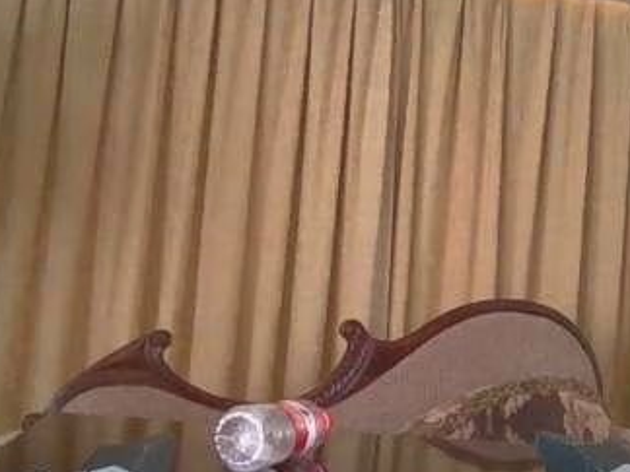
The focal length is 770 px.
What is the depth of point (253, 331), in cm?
275.0
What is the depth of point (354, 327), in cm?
227.2
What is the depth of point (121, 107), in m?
2.707
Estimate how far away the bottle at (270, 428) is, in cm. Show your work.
Physical span ≈ 5.6 cm
Edge pixels: (265, 405), (279, 462)
Span in the image = sqrt((279 - 265)^2 + (462 - 405)^2) = 59 px
Distance from the camera = focal length * physical span / span in the image = 770 * 5.6 / 59 = 73.1 cm
